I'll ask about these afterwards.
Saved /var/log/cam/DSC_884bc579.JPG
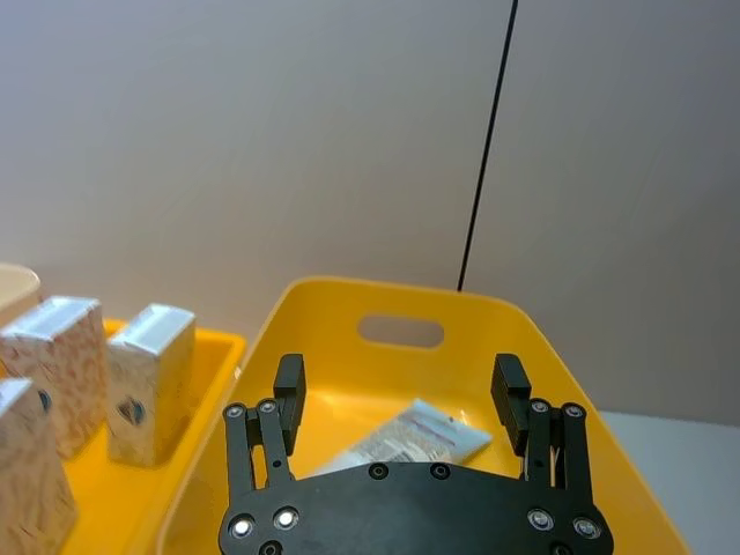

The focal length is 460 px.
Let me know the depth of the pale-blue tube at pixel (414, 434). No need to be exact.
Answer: 0.36 m
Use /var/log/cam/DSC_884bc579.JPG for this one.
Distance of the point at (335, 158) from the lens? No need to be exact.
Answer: 0.39 m
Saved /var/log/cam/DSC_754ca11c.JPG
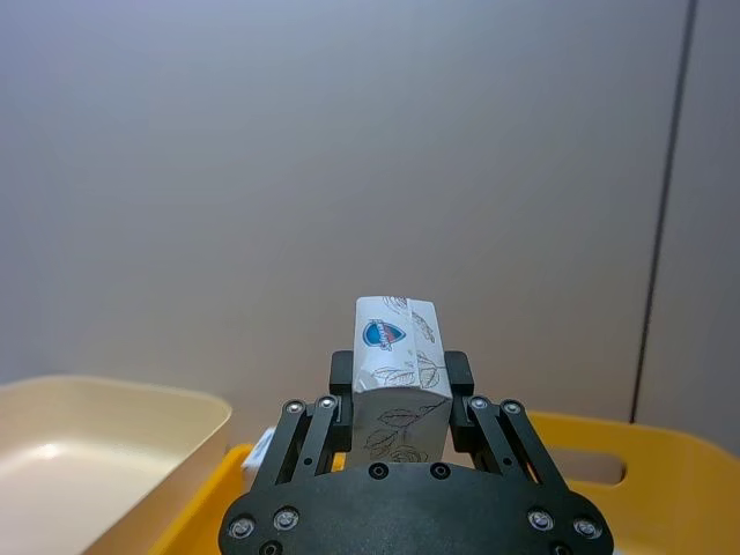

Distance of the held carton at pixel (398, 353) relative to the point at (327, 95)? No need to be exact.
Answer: 0.34 m
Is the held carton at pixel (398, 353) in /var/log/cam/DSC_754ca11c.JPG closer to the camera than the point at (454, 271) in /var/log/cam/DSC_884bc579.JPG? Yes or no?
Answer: Yes
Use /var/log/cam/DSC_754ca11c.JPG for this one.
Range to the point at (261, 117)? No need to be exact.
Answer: 0.44 m
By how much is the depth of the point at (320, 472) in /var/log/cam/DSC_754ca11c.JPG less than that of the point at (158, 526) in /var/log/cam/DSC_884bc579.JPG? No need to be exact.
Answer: 0.07 m
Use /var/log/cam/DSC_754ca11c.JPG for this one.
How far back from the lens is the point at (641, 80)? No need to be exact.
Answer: 0.39 m
